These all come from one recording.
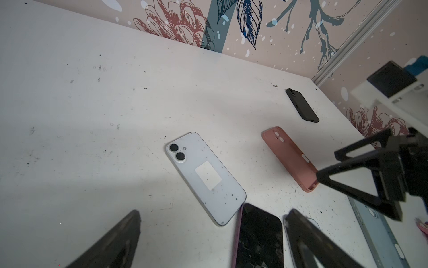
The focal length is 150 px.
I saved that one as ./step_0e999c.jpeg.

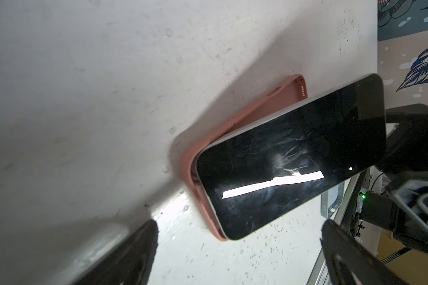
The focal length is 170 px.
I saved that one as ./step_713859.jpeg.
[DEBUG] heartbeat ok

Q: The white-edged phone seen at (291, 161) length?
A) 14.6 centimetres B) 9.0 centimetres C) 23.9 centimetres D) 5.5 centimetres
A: A
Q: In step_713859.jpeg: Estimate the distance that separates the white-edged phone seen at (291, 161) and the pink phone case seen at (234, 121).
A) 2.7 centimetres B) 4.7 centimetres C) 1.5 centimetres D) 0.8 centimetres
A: B
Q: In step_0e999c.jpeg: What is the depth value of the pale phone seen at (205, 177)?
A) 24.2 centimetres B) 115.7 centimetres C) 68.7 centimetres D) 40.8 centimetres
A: A
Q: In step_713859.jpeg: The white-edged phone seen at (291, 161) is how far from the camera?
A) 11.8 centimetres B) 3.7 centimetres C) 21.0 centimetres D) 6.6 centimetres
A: A
